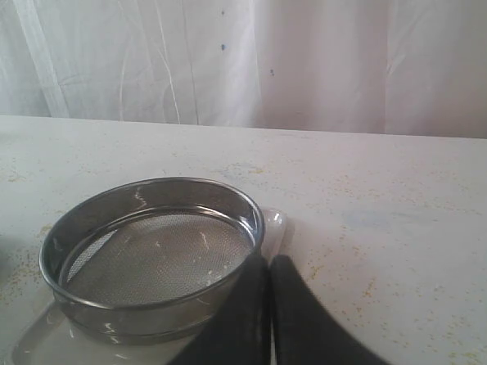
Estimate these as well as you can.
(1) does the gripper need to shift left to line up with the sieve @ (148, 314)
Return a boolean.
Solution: true
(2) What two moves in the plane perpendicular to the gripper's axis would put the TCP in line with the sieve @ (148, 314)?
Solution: Go 8.5 cm to the left and 12.8 cm down.
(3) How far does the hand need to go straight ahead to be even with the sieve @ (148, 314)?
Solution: I'd say 15.1 cm.
